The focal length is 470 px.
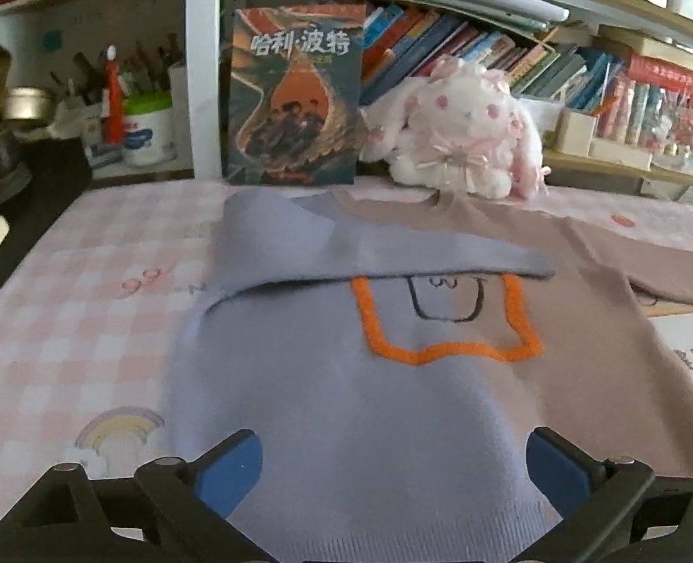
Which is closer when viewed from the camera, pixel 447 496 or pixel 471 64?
pixel 447 496

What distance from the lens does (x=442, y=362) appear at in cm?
30.3

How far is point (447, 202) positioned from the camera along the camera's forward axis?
20.71 inches

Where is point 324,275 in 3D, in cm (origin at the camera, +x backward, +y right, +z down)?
(-36.6, -1.7, -0.5)

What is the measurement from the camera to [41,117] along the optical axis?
56.7cm

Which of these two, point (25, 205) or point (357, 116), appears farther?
point (357, 116)

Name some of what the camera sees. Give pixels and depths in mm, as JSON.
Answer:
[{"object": "book", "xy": [294, 95], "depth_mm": 541}, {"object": "lilac hem", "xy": [394, 536], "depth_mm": 200}, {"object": "plush rabbit", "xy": [457, 133], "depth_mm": 540}]

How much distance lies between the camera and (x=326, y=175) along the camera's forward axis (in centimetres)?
56.7

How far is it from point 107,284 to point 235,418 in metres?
0.22

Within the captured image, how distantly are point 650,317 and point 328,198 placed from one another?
14.11 inches

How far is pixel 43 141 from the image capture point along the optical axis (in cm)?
56.0

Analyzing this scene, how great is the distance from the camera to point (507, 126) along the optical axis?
53.1 centimetres

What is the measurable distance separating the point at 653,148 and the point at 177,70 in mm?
790

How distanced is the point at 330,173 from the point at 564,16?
0.39 m

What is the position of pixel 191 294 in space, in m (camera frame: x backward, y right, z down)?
(-0.383, -0.131, 0.010)

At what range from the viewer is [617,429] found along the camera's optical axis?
0.26 meters

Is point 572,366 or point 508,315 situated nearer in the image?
point 572,366

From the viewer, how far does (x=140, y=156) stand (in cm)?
63.5
